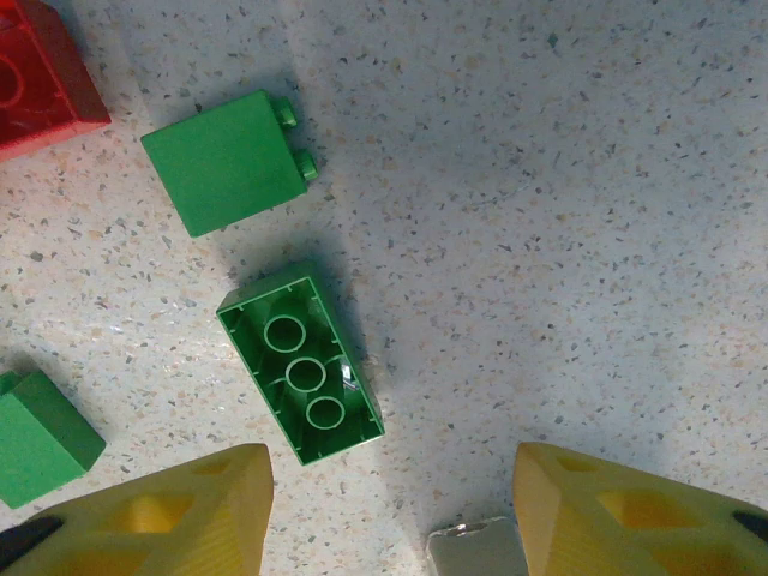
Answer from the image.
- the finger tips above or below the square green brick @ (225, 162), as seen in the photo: below
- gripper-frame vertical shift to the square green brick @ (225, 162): up by 4.6 cm
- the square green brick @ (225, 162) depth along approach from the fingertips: 7.0 cm
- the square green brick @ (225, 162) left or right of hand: left
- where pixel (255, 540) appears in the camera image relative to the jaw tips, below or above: below
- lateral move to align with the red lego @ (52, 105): left by 8.8 cm
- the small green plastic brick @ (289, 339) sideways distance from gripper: left by 3.3 cm
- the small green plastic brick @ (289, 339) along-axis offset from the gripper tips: 6.2 cm
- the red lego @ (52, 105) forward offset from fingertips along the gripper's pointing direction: 6.1 cm
